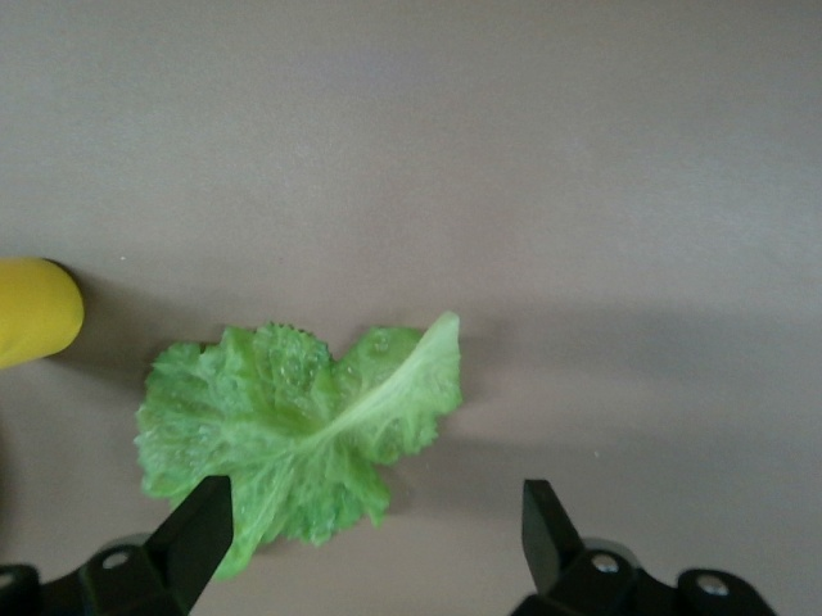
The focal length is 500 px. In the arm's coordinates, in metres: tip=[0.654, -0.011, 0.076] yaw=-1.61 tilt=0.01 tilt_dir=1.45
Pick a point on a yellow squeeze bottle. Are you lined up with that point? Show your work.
Yellow squeeze bottle: pixel (41, 302)
Spot straight below the gripper: (390, 432)
Offset right in the image ≈ -0.145 m
Offset up in the image ≈ 0.058 m
Image right, in the arm's axes = (cos(yaw), sin(yaw)) = (cos(-1.61), sin(-1.61)) = (-0.039, -0.999)
Image up, in the arm's axes = (-sin(yaw), cos(yaw)) = (0.999, -0.039)
Move = offset right × image right + offset up × image up = -0.145 × (-0.039, -0.999) + 0.058 × (0.999, -0.039) = (0.064, 0.143) m
Target = tip + move = (0.654, -0.011) + (0.064, 0.143) = (0.718, 0.132) m
Length of the move = √(0.064² + 0.143²) = 0.157 m
Lined up (within 0.02 m)? 0.157 ≥ 0.02, so no
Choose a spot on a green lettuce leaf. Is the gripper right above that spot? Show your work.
Green lettuce leaf: pixel (258, 407)
Spot straight below the gripper: (390, 432)
Offset right in the image ≈ -0.059 m
Offset up in the image ≈ 0.010 m
Image right, in the arm's axes = (cos(yaw), sin(yaw)) = (cos(-1.61), sin(-1.61)) = (-0.039, -0.999)
Image up, in the arm's axes = (-sin(yaw), cos(yaw)) = (0.999, -0.039)
Move = offset right × image right + offset up × image up = -0.059 × (-0.039, -0.999) + 0.010 × (0.999, -0.039) = (0.012, 0.059) m
Target = tip + move = (0.654, -0.011) + (0.012, 0.059) = (0.666, 0.048) m
Length of the move = √(0.012² + 0.059²) = 0.060 m
Lined up (within 0.02 m)? 0.060 ≥ 0.02, so no
